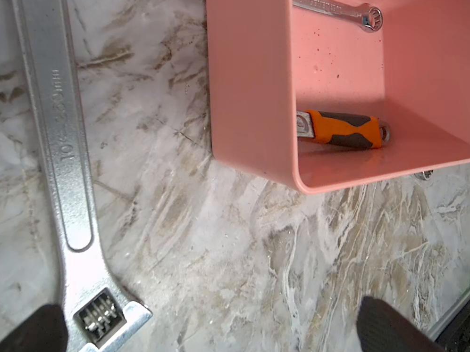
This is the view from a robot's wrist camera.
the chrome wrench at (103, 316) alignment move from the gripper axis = 58 millimetres left, 67 millimetres down.
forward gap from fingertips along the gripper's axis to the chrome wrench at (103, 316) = 47 millimetres.
